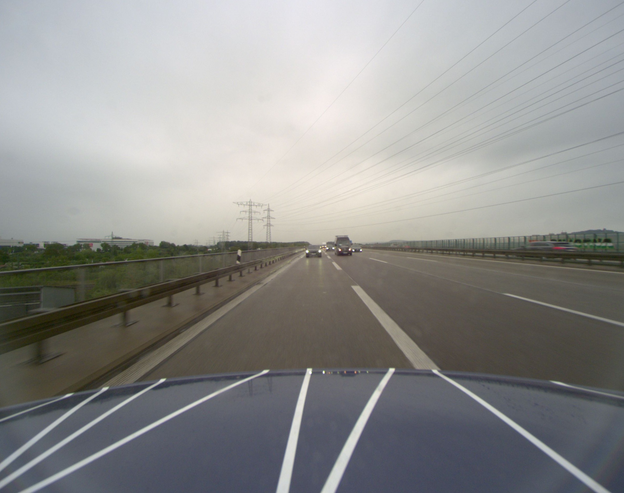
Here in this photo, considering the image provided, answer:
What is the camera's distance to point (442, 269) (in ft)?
48.1

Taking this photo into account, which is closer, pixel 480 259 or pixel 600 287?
pixel 600 287

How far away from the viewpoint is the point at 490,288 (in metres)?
8.83

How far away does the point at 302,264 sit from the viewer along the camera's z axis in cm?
1973

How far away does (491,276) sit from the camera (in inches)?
461

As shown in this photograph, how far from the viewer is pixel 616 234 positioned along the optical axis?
28102 millimetres

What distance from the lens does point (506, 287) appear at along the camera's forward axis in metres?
8.93

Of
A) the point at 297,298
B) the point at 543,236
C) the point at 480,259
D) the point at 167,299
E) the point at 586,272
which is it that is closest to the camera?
the point at 167,299

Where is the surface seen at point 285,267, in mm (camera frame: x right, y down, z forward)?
(-1935, 1476, 17589)

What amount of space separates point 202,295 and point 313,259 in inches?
806

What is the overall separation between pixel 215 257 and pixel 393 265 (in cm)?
1283

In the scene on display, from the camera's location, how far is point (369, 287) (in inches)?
373

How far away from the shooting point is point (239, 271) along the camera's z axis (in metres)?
9.84

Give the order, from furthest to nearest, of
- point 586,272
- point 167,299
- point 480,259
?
point 480,259 > point 586,272 > point 167,299

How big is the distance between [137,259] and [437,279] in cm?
4813

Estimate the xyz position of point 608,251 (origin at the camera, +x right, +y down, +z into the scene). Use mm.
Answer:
(18087, 318, 15092)

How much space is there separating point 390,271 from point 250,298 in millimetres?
9783

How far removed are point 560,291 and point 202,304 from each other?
11.0 metres

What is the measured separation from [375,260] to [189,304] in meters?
19.9

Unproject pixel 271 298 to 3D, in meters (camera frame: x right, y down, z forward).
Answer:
(-1.26, 1.60, 7.55)

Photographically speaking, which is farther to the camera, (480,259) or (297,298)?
(480,259)

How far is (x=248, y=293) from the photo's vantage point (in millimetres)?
8493

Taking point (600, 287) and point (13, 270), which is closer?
point (600, 287)
